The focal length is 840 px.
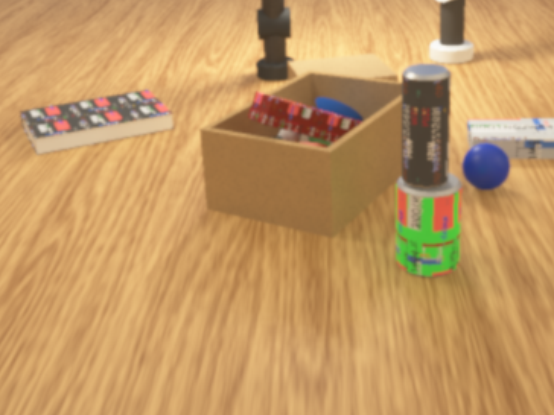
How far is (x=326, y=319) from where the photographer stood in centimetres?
92.4

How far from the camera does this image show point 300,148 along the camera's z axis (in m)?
1.062

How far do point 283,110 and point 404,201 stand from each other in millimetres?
253

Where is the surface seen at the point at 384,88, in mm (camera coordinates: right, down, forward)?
(166, -184, 1295)

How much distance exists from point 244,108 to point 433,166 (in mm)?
363

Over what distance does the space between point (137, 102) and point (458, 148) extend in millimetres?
592

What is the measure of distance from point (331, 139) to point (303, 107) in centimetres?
7.0

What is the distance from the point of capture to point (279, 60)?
171.9 cm

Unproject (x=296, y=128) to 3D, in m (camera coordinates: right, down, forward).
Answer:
(0.026, -0.109, 1.156)

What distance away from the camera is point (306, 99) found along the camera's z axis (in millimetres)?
1359

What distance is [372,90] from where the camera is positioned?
1.307 m

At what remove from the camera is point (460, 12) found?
5.724 feet

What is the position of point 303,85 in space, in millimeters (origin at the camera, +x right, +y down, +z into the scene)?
(43, -195, 1342)

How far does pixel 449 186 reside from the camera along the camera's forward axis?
3.136 ft

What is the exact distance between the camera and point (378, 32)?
2053 mm

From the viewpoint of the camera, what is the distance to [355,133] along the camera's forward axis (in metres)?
1.096
